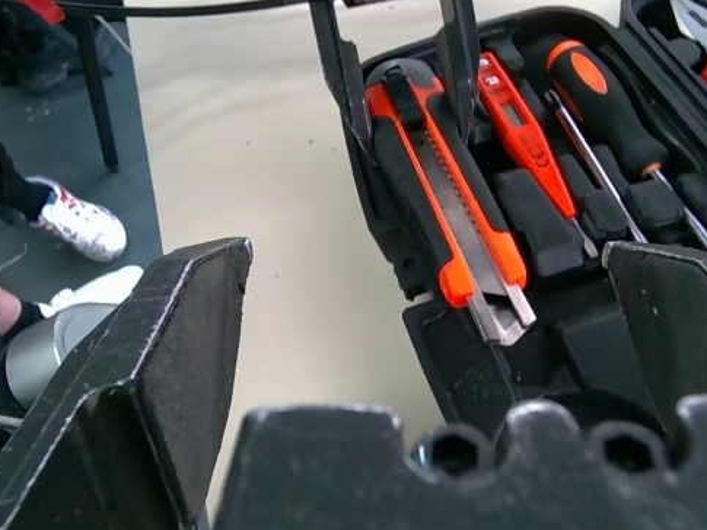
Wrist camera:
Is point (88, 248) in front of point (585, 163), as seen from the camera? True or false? False.
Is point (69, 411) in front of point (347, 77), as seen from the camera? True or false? True.
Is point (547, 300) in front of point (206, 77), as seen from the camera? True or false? True.
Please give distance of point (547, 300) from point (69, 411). Approximately 19.4 cm.
